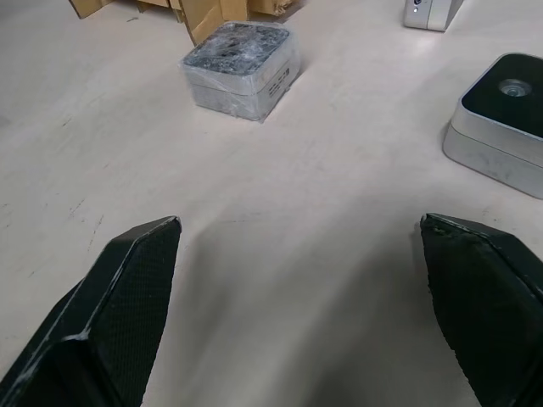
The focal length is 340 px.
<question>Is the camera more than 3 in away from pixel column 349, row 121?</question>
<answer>yep</answer>
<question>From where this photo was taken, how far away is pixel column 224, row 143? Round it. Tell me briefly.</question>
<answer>Depth: 6 in.</answer>
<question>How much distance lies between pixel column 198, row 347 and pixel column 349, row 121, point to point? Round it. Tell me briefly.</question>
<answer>Around 4 in.</answer>
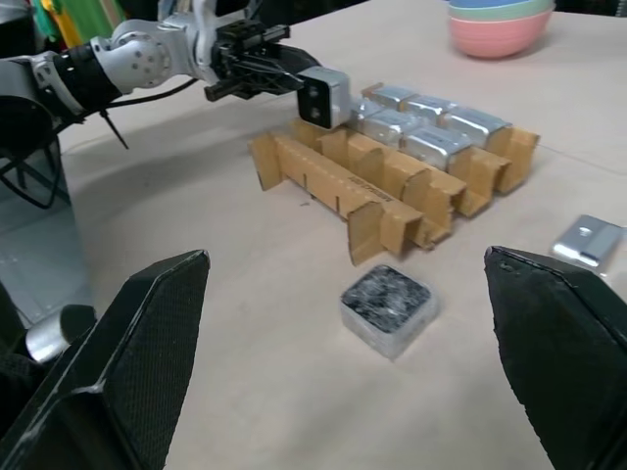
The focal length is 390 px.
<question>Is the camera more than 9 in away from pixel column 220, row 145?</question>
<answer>yep</answer>
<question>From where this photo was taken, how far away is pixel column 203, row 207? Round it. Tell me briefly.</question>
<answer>Depth: 14 in.</answer>
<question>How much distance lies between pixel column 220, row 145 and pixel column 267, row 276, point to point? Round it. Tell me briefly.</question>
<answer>Around 9 in.</answer>
